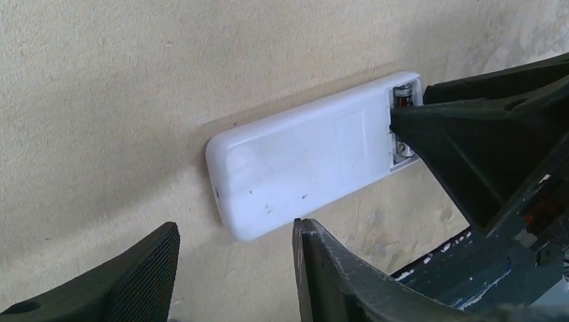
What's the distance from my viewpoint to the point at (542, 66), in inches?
7.7
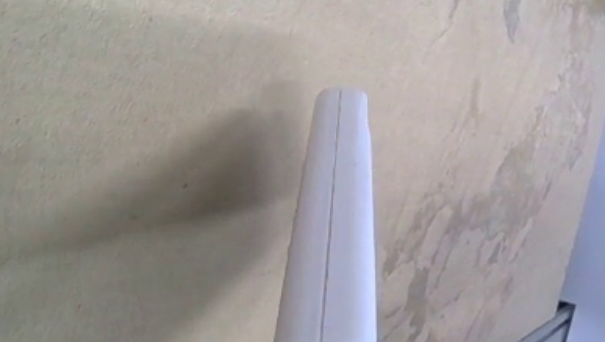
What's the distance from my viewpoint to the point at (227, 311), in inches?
9.1
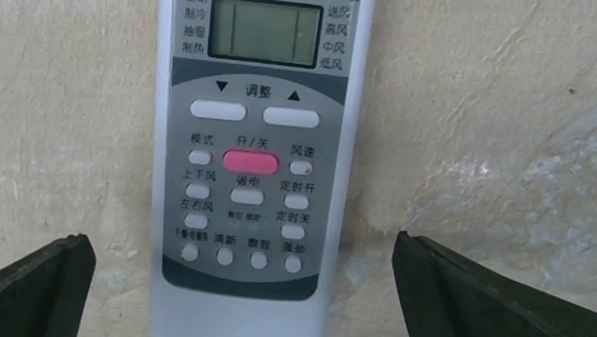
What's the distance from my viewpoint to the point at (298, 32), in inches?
5.4
